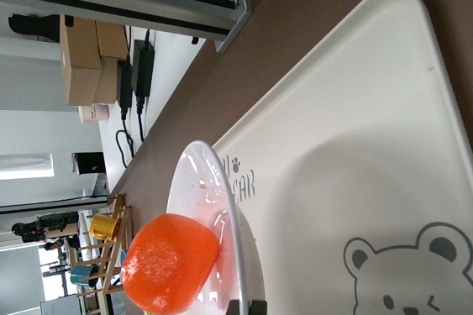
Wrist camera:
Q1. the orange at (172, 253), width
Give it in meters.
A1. Around 0.052 meters, I'd say.

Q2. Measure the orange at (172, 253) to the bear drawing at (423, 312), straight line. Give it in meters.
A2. They're about 0.170 meters apart.

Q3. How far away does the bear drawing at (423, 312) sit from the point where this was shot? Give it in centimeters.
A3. Estimated at 21.9 centimeters.

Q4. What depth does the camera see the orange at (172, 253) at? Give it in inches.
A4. Maybe 7.8 inches.

